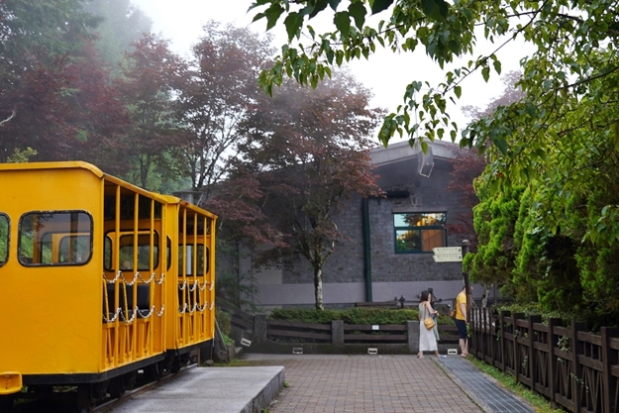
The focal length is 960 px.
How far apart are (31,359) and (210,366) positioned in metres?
8.72

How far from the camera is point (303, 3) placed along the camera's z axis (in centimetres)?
371

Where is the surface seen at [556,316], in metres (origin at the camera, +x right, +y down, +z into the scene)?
(3.22, 1.43, 12.53)

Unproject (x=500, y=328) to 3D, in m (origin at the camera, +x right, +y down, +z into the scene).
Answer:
(3.40, 2.16, 17.12)

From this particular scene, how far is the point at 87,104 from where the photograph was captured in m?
28.9

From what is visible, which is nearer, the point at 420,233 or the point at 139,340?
the point at 139,340

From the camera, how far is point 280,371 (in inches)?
613

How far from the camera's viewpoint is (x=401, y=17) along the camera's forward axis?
16.6 feet

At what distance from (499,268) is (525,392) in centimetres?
300

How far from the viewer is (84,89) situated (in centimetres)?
2935

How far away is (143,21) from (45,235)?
6705 cm

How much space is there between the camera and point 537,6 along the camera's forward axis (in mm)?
6779

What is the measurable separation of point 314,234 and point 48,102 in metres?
7.98

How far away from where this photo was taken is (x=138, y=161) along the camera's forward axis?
94.8 feet

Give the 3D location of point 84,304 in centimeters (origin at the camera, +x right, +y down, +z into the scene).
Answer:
(-220, 95, 949)

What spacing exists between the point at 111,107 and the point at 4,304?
55.4 ft

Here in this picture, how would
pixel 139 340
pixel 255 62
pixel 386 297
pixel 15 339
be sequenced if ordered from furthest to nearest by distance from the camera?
pixel 386 297
pixel 255 62
pixel 139 340
pixel 15 339

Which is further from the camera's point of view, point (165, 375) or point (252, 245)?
point (252, 245)

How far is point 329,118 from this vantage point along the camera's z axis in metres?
24.7

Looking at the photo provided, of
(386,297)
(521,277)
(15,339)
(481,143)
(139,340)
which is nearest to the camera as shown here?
(481,143)

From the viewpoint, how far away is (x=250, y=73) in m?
24.9

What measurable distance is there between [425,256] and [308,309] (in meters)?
5.34

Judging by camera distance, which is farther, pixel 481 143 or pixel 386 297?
pixel 386 297
